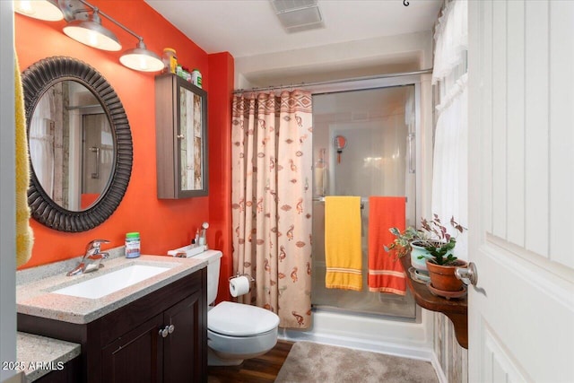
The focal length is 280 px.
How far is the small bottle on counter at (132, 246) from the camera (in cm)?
159.1
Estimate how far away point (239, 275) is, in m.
2.403
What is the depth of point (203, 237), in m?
2.135
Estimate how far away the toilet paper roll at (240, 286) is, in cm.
214.1
